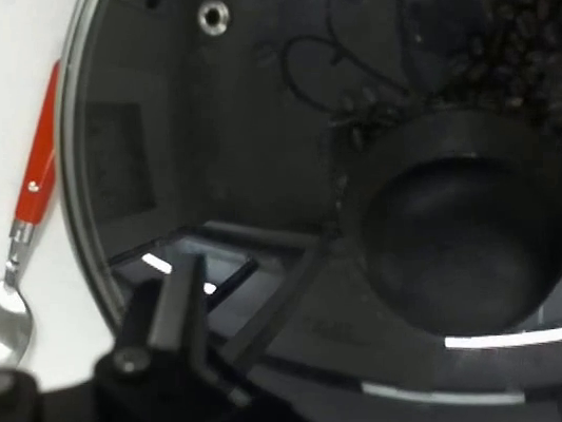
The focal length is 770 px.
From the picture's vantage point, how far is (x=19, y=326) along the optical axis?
0.403m

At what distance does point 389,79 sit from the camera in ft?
1.027

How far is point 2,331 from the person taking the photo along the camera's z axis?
405mm

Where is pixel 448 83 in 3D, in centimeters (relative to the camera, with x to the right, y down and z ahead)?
(6.7, -5.1, 30.9)

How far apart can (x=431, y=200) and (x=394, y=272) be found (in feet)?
0.066

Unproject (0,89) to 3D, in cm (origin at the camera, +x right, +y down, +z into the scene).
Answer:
(-13.2, -5.8, 36.2)

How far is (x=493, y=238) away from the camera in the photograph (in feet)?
0.595

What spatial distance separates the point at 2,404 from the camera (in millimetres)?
105

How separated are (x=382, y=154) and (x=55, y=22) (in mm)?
208

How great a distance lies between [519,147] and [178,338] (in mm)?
104

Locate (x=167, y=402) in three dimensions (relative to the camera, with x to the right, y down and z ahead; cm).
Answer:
(-1.6, 2.7, 10.8)

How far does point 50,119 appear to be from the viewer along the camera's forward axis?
0.357 meters

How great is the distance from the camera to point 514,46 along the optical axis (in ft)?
0.981

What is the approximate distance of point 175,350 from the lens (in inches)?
4.80

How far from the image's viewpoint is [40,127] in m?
0.360

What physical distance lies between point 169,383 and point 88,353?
308mm
